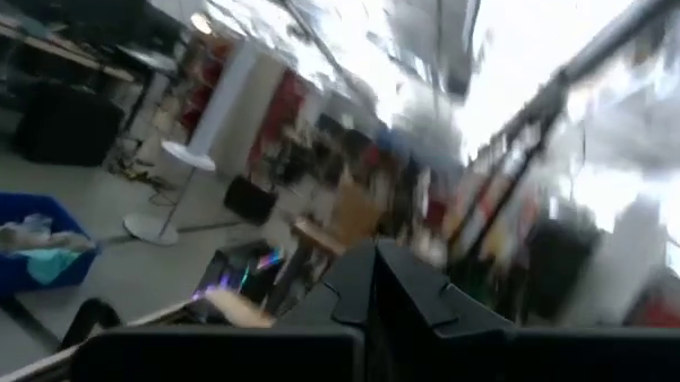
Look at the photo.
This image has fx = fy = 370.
Find the depth of the surface at (x=444, y=129). Tell me briefly.
It's 4.51 m away.

From the camera, how far is the surface at (x=583, y=85)? Tell me briefly.
I'd estimate 2.22 m.

Work out how far the surface at (x=293, y=62) is from the camera's viewpoint. Tell me briefly.
Its depth is about 4.79 m.

How far does the surface at (x=535, y=110) lie from the point of view of this shot? Tell me briefly.
Depth: 2.65 m.

How far is it from the surface at (x=333, y=297) over to the surface at (x=535, y=110)? Tell me briefly.
It comes to 3.01 m.

Which is nearer to us in this shot, the surface at (x=101, y=112) or the surface at (x=333, y=297)? Tell me briefly.
The surface at (x=333, y=297), I think.

So how far away from us is the surface at (x=28, y=122) in this picture? Tell me briefly.
2.84 m or so.

